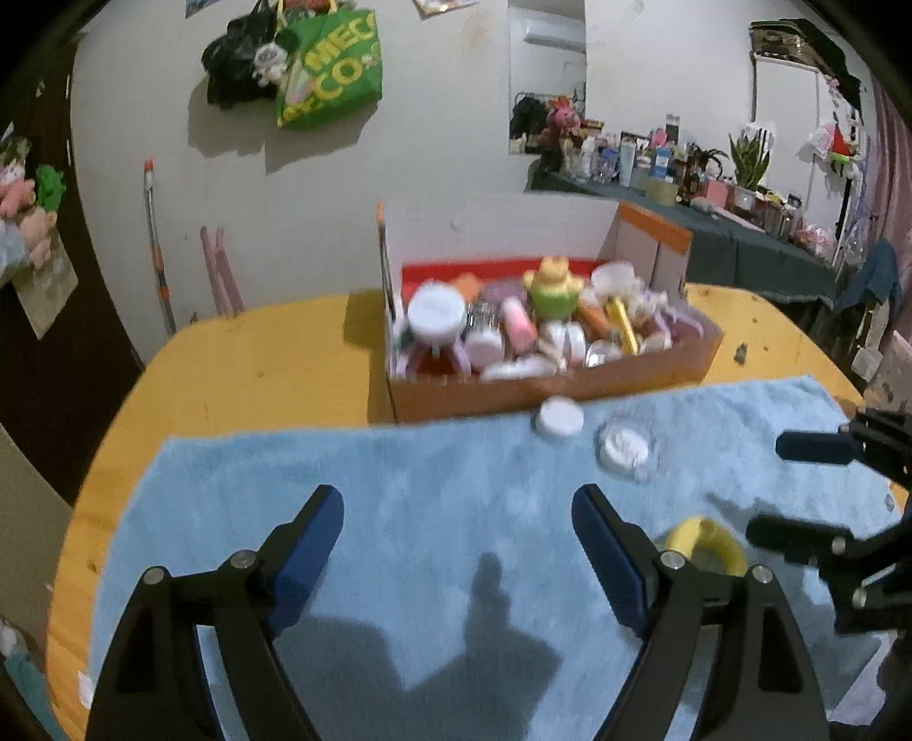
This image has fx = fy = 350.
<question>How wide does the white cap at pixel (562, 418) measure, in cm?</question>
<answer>3.1 cm.</answer>
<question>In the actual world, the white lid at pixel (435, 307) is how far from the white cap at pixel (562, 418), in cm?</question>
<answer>10.9 cm.</answer>
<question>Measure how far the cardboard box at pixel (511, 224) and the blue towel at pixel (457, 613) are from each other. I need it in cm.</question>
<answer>36.0 cm.</answer>
